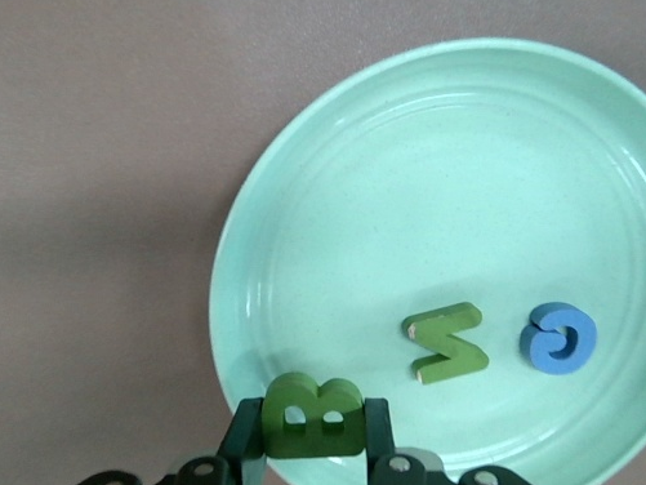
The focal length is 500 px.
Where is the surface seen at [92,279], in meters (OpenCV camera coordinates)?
(-0.090, 0.014, 0.199)

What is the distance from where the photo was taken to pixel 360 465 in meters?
0.212

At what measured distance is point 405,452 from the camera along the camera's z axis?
0.138 meters

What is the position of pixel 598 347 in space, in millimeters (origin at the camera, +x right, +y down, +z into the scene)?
(122, 46, 213)

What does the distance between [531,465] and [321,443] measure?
0.121 m

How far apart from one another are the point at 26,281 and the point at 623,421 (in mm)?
253

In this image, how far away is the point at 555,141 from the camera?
192 mm

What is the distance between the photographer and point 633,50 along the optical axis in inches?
7.52

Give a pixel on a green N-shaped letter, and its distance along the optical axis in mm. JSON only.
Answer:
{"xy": [448, 342], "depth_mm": 204}

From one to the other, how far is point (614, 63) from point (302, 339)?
0.167 m

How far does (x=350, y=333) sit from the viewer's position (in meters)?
0.206

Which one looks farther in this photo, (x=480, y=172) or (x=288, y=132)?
(x=480, y=172)

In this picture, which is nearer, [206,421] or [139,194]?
[139,194]

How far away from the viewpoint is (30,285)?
0.650 feet

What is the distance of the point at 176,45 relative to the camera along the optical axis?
181mm

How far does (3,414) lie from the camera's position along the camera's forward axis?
210 mm

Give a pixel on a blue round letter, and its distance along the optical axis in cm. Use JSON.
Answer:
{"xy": [558, 338], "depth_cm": 20.7}

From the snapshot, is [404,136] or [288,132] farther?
[404,136]

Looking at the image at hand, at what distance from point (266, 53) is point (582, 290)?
16.2 cm
